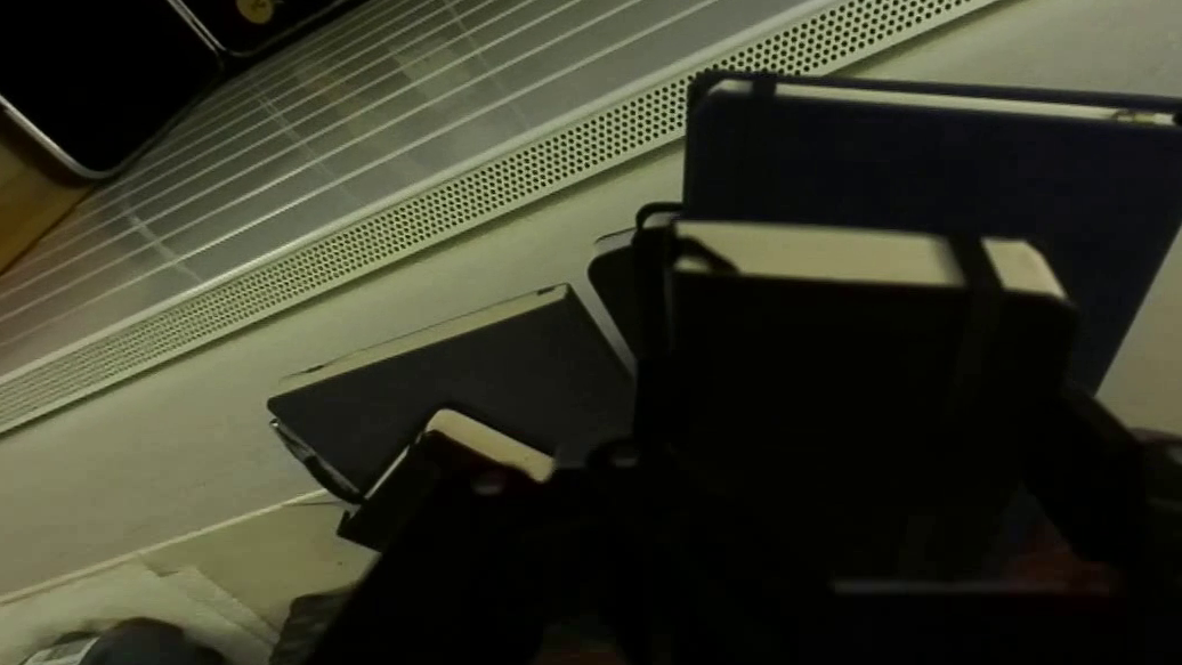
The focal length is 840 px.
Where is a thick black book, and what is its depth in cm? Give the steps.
Pixel: (1067, 170)
Endpoints: (739, 74), (1165, 253)
Span in the image = √((1165 − 739)² + (253 − 74)²) = 462 px
Physical span ≈ 13.3 cm
Depth = focal length × physical span / span in the image = 840 × 13.3 / 462 = 24.2 cm
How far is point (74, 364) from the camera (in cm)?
61.7
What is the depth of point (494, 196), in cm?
50.2
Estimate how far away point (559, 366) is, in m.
0.322
